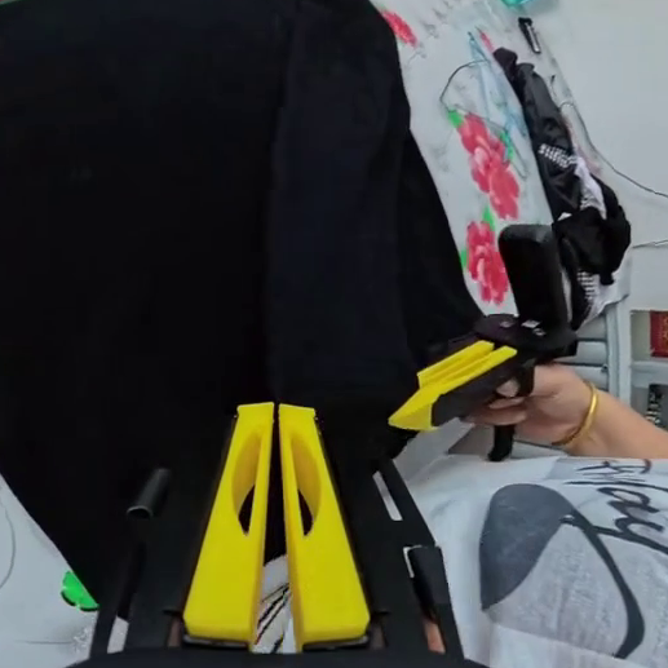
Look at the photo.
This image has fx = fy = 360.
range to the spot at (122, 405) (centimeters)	18.3
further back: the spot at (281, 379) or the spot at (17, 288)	spot at (281, 379)
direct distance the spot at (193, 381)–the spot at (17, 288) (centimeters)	12.0
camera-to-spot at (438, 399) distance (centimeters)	21.3
